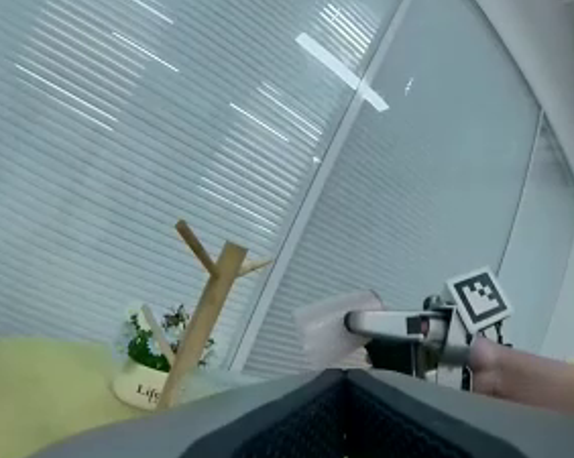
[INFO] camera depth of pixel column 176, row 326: 21.4 in
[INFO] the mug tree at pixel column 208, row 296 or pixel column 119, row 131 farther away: Pixel column 119, row 131
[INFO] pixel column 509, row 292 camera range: 52.6 in
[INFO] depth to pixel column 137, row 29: 24.3 in
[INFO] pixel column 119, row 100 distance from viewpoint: 24.8 in
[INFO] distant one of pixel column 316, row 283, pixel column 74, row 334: Pixel column 316, row 283
